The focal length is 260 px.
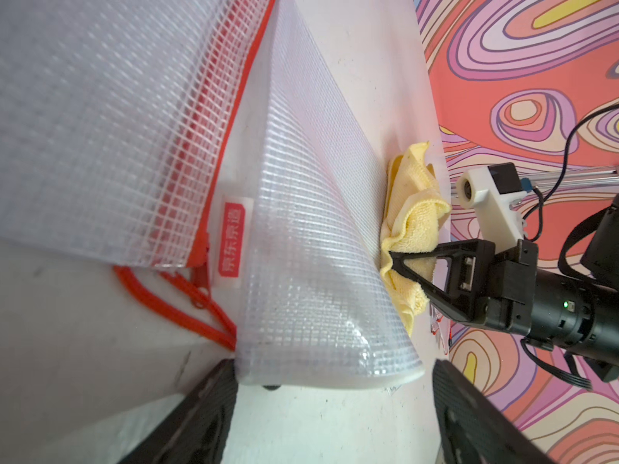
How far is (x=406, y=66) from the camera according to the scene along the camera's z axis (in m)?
0.338

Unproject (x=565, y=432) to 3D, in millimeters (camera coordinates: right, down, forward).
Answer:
(563, 413, 524)

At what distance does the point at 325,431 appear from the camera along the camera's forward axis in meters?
0.155

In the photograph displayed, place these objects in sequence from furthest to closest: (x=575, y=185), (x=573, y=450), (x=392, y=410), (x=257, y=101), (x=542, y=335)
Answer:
1. (x=575, y=185)
2. (x=573, y=450)
3. (x=392, y=410)
4. (x=542, y=335)
5. (x=257, y=101)

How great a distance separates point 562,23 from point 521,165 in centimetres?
38.9

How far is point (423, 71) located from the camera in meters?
0.443

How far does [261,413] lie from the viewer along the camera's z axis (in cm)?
11.4

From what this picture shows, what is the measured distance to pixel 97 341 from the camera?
0.070 metres

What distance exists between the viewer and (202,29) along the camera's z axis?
92 mm

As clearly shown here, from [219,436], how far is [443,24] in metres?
0.602

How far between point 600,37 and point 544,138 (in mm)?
240

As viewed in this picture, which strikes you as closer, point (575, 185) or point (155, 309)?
point (155, 309)

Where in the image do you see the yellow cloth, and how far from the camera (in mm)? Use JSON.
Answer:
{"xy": [412, 209], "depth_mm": 205}

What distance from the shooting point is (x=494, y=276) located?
191 millimetres

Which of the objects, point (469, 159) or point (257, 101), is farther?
point (469, 159)

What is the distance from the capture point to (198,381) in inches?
3.58

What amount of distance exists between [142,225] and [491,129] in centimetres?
78.1

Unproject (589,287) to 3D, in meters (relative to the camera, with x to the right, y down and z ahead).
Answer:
(0.222, 0.041, 0.186)
